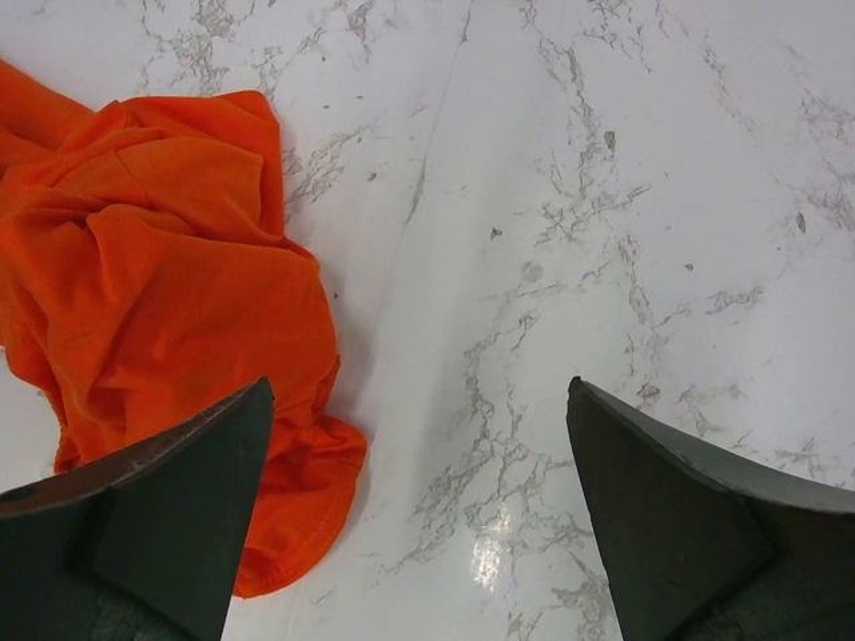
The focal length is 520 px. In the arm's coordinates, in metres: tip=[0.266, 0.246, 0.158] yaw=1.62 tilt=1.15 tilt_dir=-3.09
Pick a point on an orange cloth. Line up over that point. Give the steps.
Orange cloth: at (158, 290)
Going straight down, the gripper lands at: (422, 432)
Gap right in the image ≈ -0.095 m
Gap up in the image ≈ 0.042 m
Image right, in the arm's axes = (cos(yaw), sin(yaw)) = (cos(1.62), sin(1.62)) = (-0.049, 0.999)
Image up, in the arm's axes = (-sin(yaw), cos(yaw)) = (-0.999, -0.049)
Move = gap right · image right + gap up · image up = -0.095 · (-0.049, 0.999) + 0.042 · (-0.999, -0.049) = (-0.037, -0.097) m
Target = tip + move = (0.266, 0.246) + (-0.037, -0.097) = (0.229, 0.149) m
Distance to move = √((-0.037)² + (-0.097)²) = 0.104 m
Lined up before moving (within 0.02 m)? 0.104 ≥ 0.02, so no
